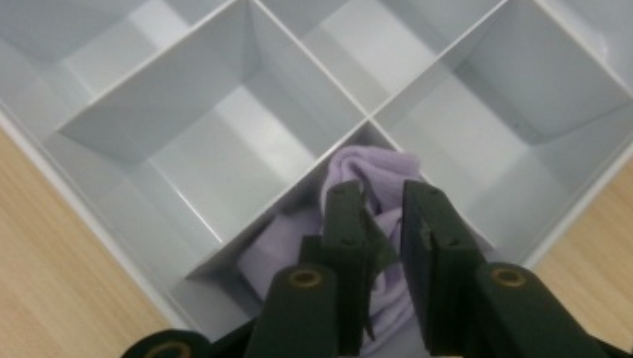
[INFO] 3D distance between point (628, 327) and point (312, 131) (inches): 6.8
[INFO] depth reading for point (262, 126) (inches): 7.4
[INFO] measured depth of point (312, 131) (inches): 7.3
